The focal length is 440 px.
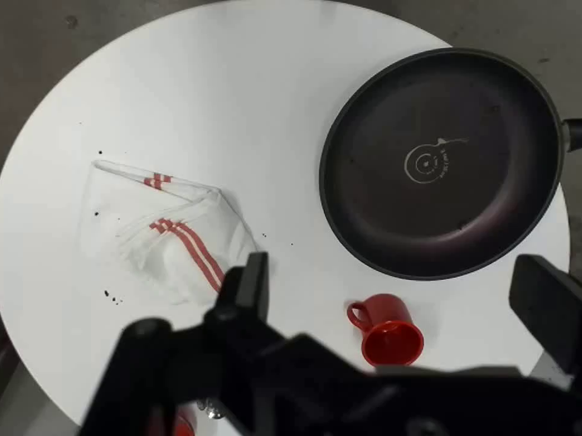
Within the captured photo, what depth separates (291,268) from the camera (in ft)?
2.255

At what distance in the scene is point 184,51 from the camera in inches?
22.22

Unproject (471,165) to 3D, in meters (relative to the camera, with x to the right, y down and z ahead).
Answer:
(0.253, -0.074, 0.616)

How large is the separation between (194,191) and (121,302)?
0.779 ft

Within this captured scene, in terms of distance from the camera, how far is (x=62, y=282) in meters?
0.707

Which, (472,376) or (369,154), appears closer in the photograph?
(472,376)

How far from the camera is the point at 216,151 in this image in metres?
0.616

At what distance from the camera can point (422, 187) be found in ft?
2.065

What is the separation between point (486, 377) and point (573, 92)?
150.1 centimetres

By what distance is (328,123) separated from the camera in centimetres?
59.7

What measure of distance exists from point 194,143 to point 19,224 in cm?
29.4

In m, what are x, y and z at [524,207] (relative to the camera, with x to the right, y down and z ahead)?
(0.327, -0.015, 0.613)

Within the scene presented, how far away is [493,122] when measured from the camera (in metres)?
0.592

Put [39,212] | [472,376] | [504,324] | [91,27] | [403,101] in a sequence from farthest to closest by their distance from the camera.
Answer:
[91,27]
[504,324]
[39,212]
[403,101]
[472,376]

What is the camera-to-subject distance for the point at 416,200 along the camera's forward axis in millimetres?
637

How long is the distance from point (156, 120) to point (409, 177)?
354 mm

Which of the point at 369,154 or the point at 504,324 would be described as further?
the point at 504,324

